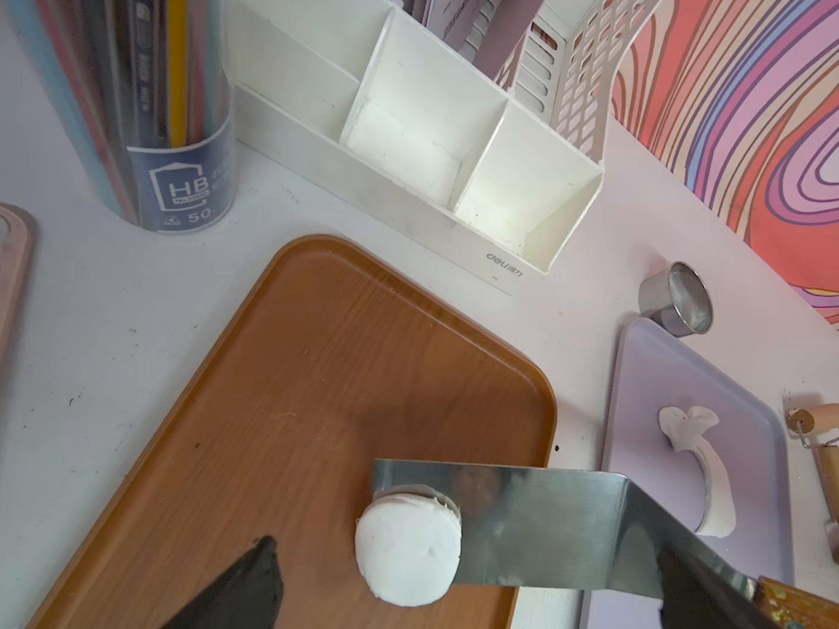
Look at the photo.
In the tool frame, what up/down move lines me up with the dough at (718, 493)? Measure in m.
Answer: 0.209m down
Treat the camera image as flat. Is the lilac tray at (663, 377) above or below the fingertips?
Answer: above
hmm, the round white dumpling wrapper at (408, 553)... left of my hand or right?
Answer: left
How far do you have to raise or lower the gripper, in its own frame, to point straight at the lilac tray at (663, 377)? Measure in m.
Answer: 0.118m down
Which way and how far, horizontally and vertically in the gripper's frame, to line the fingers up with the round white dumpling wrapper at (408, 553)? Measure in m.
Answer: 0.027m left, 0.086m down
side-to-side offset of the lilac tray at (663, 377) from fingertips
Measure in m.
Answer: 0.200m right
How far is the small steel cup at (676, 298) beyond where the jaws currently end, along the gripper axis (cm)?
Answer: 30.4cm
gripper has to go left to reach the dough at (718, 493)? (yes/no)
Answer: no
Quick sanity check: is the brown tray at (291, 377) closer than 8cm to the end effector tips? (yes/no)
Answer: no
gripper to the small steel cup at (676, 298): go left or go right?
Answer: right
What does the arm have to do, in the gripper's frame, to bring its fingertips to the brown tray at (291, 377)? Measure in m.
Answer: 0.100m left, 0.032m down, 0.138m forward
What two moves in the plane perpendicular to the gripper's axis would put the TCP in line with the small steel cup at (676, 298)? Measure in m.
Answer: 0.207m right, 0.049m down
